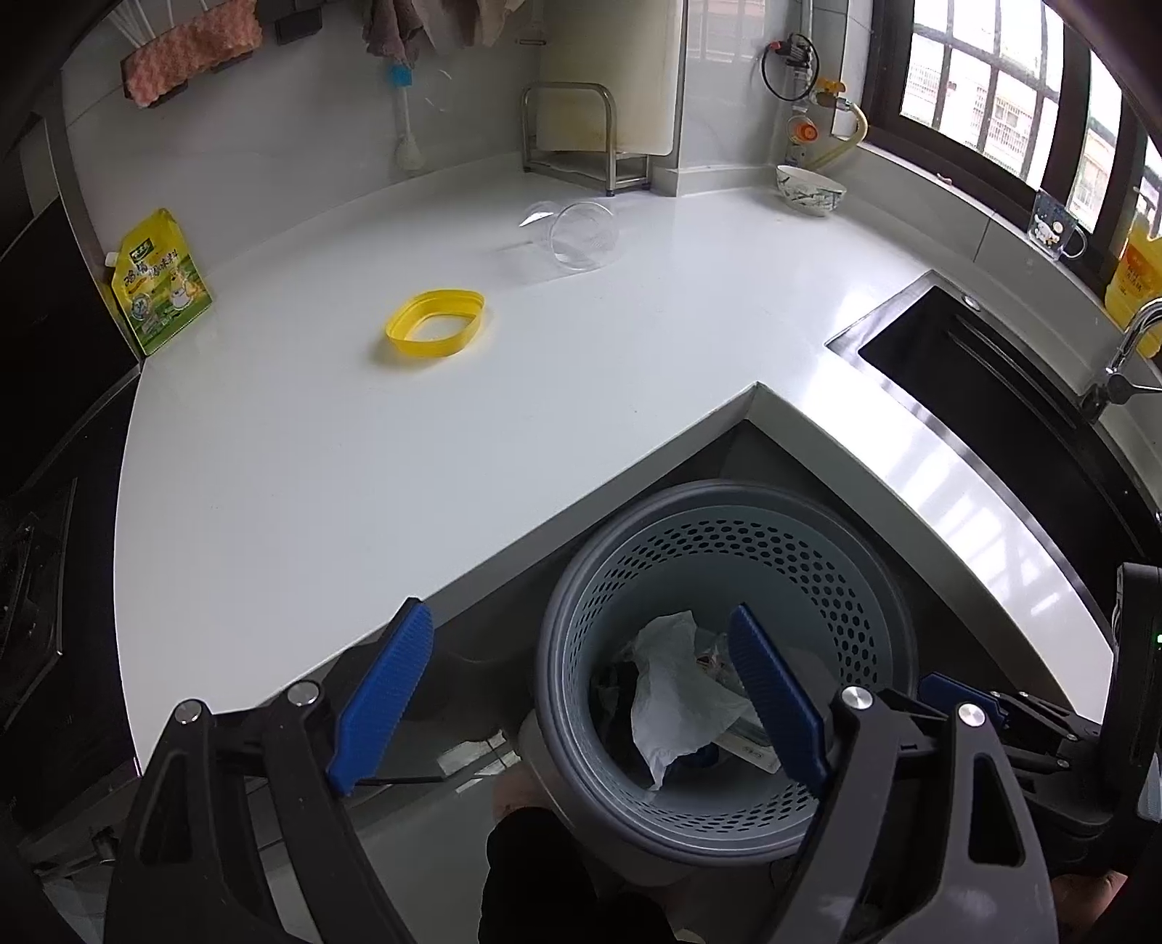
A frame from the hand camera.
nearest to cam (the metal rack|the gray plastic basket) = gray plastic basket
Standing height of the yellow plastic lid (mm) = 16
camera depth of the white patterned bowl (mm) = 493
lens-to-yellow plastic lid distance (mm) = 327
